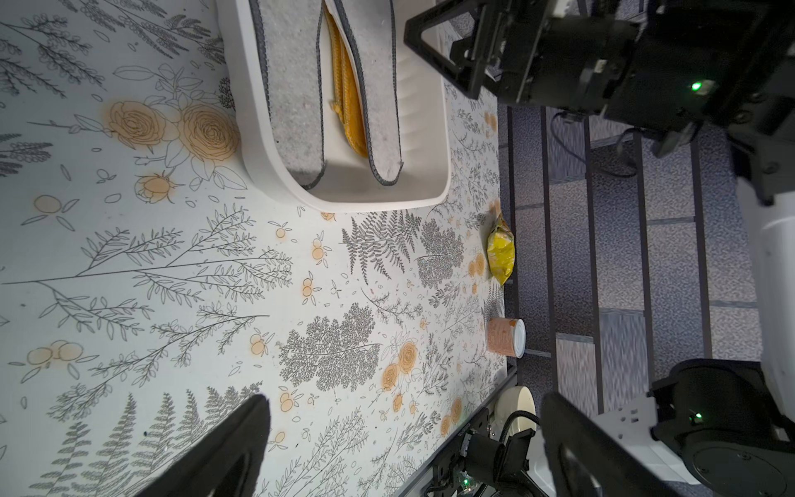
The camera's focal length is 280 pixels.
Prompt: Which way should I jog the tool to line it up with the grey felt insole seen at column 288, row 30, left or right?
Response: left

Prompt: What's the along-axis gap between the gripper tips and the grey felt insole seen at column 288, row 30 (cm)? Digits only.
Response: 21.5

